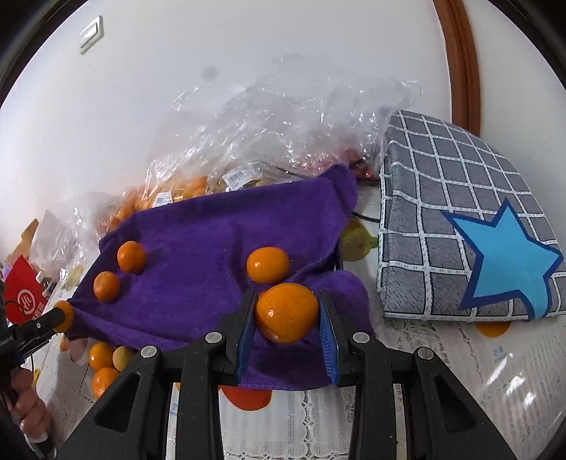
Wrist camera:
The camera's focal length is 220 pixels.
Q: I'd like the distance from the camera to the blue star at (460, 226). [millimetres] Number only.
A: 163
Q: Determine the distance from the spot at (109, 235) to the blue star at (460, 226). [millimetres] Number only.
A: 462
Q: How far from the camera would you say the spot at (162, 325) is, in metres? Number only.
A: 0.171
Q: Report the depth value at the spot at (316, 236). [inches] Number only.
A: 8.4
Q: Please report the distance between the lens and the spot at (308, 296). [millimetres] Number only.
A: 108
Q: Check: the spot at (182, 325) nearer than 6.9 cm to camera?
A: no
